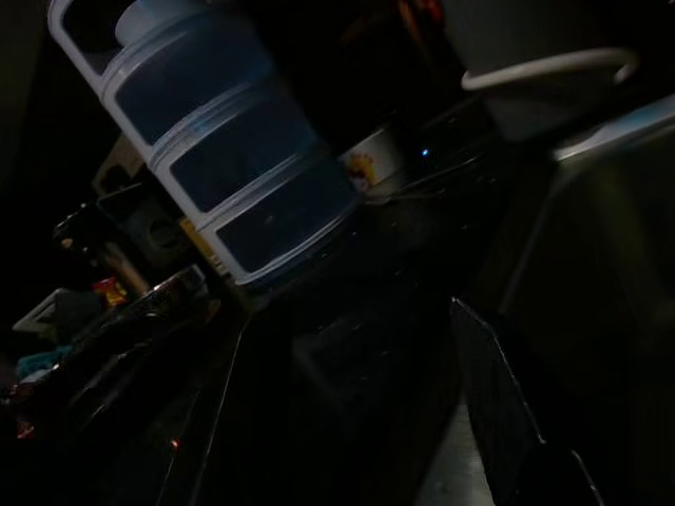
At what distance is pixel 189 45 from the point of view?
0.52 metres

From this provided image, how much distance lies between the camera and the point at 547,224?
32.4cm

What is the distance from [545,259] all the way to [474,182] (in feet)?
0.38

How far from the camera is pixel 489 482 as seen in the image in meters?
0.08

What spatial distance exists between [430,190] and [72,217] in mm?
624

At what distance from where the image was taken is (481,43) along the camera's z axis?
38.0 centimetres

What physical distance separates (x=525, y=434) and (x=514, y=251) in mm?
241

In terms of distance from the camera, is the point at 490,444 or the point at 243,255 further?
the point at 243,255

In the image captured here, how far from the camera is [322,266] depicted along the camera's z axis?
46.2cm

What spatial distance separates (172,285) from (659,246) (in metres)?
0.48

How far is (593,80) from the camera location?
14.19 inches

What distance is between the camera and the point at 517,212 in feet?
1.05

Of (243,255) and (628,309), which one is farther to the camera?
(243,255)

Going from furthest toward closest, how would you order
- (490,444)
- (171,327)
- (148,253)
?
(148,253) > (171,327) > (490,444)

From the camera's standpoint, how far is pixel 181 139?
20.57 inches

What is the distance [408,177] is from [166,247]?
1.619 feet

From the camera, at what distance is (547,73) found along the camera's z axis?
349 mm

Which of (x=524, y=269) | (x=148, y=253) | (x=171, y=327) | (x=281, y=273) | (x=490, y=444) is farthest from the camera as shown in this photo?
(x=148, y=253)

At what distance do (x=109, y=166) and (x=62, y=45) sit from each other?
58.3 cm

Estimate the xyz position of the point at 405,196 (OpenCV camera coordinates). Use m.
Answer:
(0.082, -0.058, 0.507)

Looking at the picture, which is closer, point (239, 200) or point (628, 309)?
point (628, 309)

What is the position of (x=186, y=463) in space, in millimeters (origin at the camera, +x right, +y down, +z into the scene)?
(-22, 32, 62)

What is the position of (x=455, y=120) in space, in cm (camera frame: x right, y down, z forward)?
(15.4, -16.2, 55.3)
